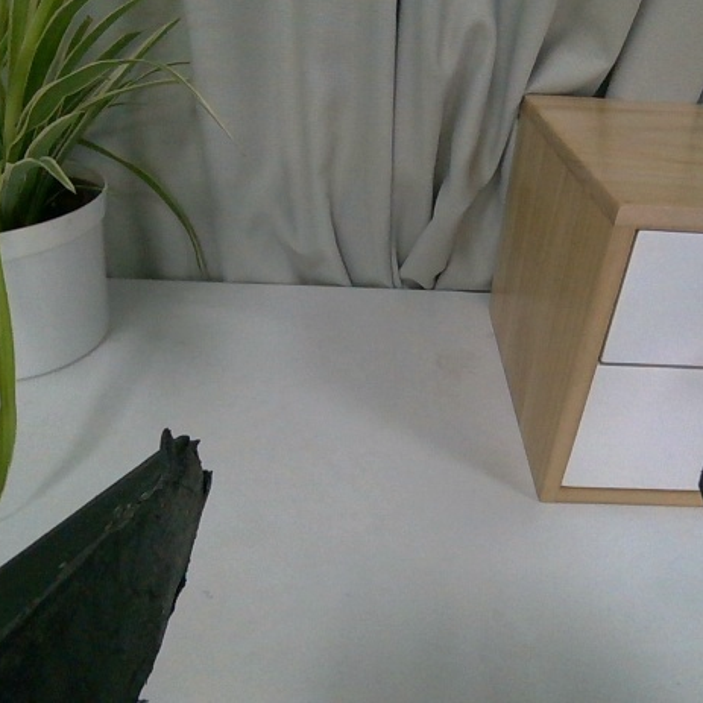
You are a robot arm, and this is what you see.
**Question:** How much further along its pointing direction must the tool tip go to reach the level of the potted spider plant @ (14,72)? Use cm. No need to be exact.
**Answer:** 36 cm

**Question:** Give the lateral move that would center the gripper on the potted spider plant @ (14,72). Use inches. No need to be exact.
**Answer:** 10 in to the left

